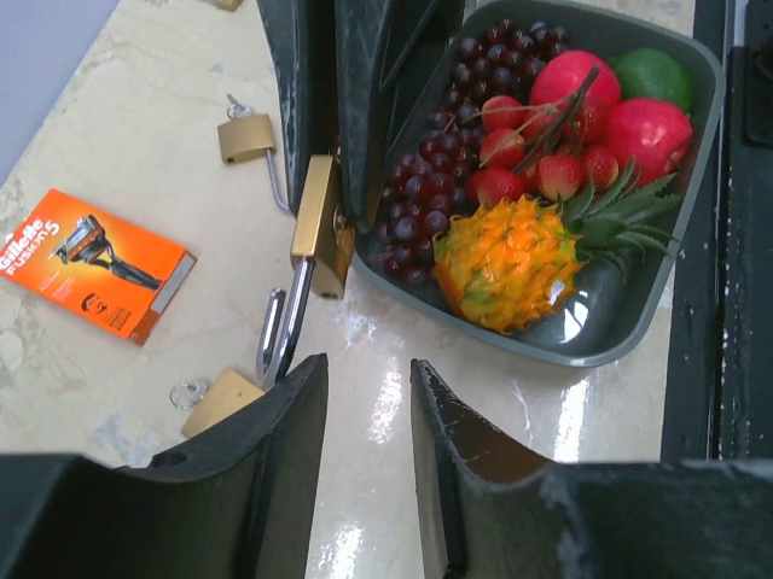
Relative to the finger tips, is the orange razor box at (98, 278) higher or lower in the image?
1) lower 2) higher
2
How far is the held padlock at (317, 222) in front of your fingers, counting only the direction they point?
18 millimetres
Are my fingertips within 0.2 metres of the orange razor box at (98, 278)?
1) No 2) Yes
1
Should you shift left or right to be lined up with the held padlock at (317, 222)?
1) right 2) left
2
